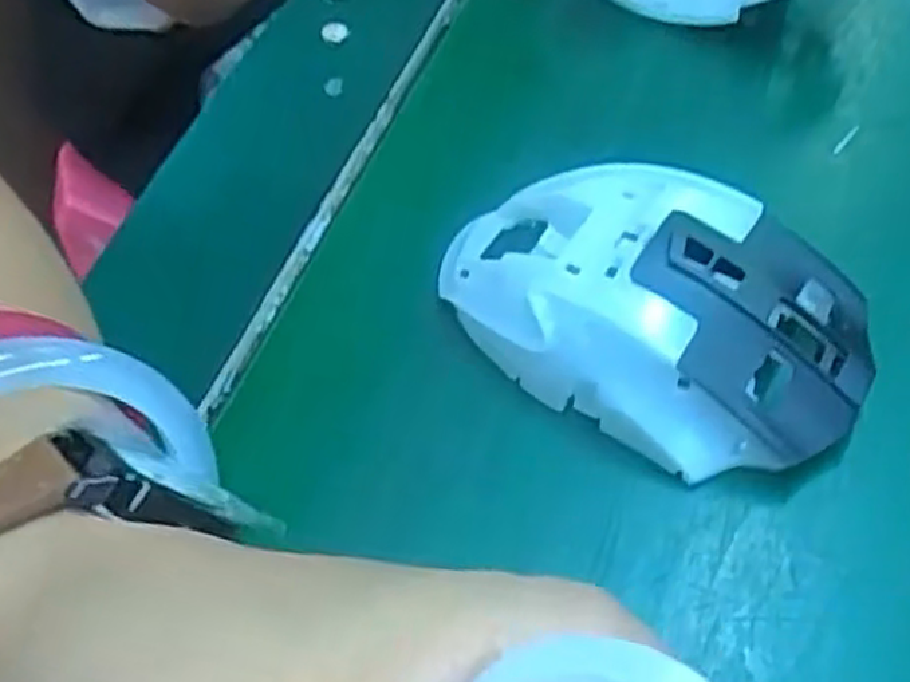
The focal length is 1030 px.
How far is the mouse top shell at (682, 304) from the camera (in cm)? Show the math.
Edge pixels: (473, 219), (852, 425)
Actual size ≈ 11.1 cm
Size in the image = √((852 − 473)² + (425 − 219)²) = 431 px
Distance from the camera = focal length × actual size / size in the image = 1030 × 11.1 / 431 = 26.5 cm
